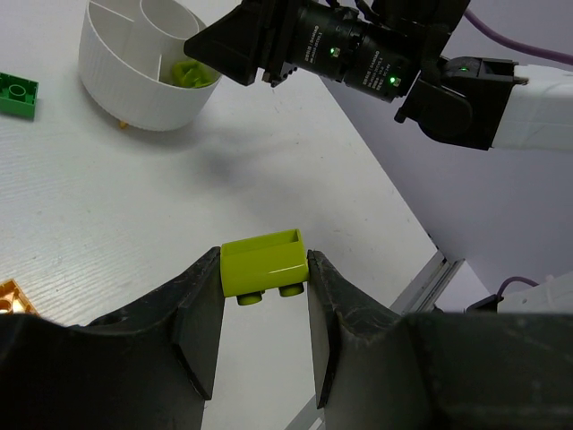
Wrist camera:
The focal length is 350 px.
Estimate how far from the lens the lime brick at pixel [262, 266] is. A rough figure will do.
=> 13 cm
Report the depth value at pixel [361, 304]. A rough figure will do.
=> 9 cm
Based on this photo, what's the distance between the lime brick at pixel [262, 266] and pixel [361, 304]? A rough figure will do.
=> 5 cm
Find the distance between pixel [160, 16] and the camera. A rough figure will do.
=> 38 cm
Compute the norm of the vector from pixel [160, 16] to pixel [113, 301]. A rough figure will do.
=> 31 cm
